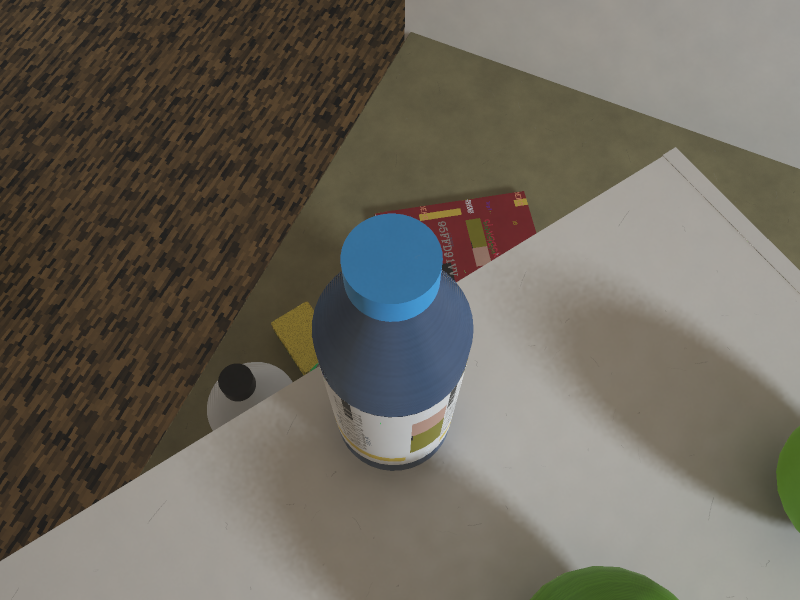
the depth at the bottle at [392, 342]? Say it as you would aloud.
two hundred twenty-three millimetres
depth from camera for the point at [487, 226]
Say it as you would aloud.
one thousand fourteen millimetres
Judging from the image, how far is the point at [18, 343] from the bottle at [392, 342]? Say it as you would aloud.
one thousand seven hundred twenty-three millimetres
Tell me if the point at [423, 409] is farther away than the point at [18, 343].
no
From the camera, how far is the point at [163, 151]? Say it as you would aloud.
one thousand nine hundred fourteen millimetres
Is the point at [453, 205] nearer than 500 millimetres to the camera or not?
no
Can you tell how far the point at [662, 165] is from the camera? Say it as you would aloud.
four hundred twenty-seven millimetres
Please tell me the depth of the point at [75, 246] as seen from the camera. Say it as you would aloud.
one thousand seven hundred ninety-two millimetres
